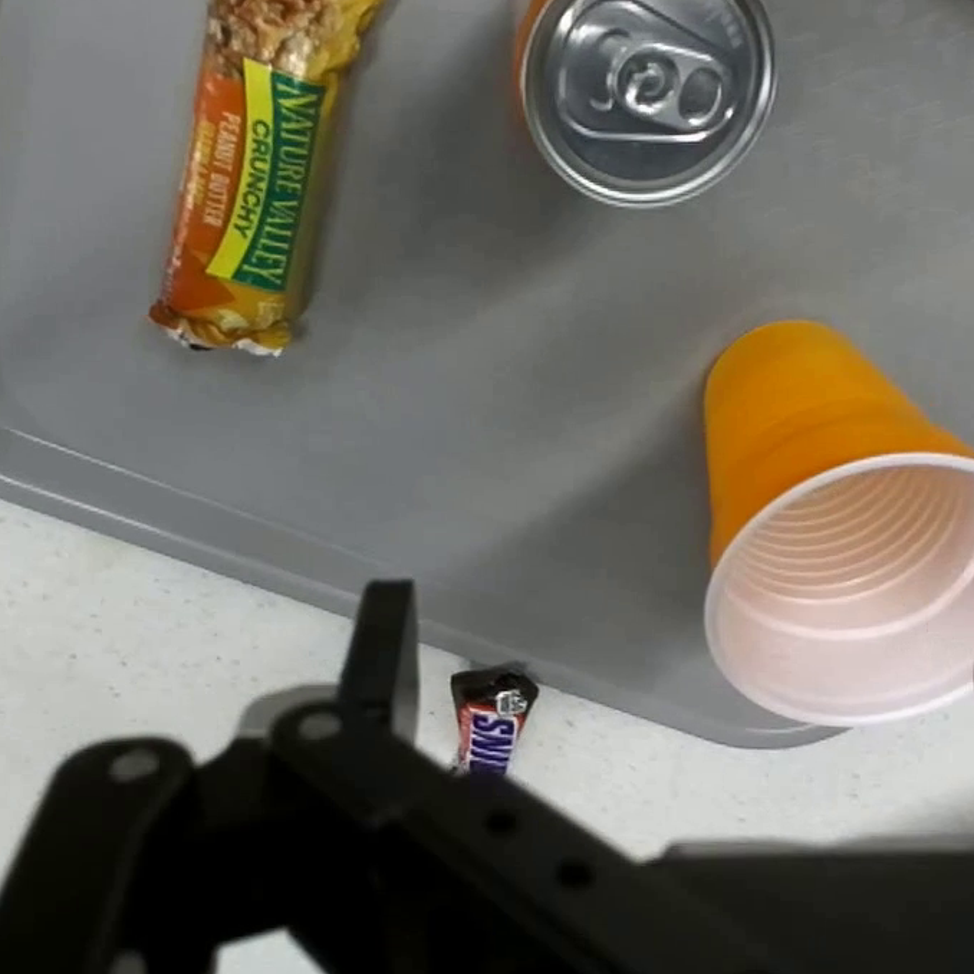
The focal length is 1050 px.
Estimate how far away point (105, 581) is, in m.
0.431
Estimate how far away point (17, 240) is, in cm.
34.8
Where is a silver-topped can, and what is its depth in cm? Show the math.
Position in the image: (642, 62)
Endpoints: (520, 99), (772, 99)
Apparent span = 772 − 520 = 252 px
Physical span ≈ 5.3 cm
Distance from the camera = focal length × physical span / apparent span = 1050 × 5.3 / 252 = 22.1 cm
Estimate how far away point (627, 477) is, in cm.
39.7
